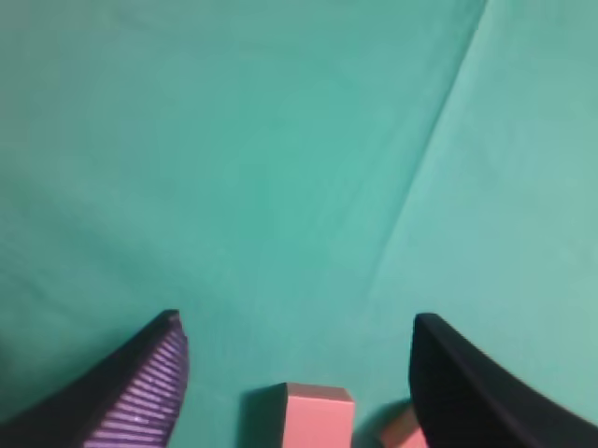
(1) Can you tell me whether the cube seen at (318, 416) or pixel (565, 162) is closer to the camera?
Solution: cube seen at (318, 416)
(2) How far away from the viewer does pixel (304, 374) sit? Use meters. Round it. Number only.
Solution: 0.26
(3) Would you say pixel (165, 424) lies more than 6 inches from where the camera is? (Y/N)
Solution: N.
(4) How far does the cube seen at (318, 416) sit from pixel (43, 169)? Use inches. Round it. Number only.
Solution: 8
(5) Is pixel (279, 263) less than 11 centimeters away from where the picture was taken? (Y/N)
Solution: N.
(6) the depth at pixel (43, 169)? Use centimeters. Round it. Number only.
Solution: 27
